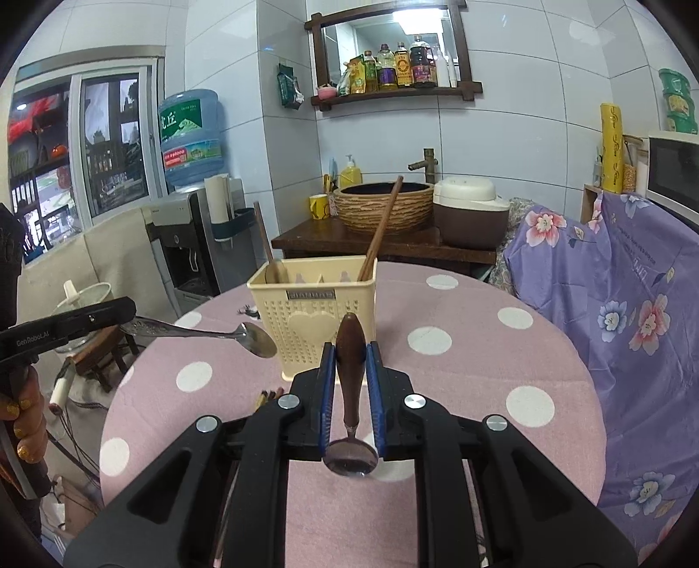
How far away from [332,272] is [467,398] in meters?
0.24

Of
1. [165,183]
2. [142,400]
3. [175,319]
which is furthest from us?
[175,319]

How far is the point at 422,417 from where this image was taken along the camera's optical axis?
72mm

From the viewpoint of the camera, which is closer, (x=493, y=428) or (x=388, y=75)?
(x=493, y=428)

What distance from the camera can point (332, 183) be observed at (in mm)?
1218

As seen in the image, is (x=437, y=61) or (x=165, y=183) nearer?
(x=437, y=61)

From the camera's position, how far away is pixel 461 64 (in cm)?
76.9

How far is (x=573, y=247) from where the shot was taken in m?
0.56

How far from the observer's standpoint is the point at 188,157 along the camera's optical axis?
0.79m

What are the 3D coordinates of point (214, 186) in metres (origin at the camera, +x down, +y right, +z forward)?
(-0.328, -0.463, 0.792)

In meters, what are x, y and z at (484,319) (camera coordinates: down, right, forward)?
(0.065, 0.239, 0.433)

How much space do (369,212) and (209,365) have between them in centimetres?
64.7

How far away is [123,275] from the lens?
2.677ft

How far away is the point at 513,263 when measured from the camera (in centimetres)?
66.2

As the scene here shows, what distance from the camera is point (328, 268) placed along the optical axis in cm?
33.8

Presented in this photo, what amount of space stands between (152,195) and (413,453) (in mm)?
1328

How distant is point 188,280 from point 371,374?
46.85 inches

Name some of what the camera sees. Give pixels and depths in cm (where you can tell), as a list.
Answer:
- cream perforated caddy (313, 306): 28.5 cm
- metal spoon (196, 334)
- wood-handled spoon (350, 380): 12.6 cm
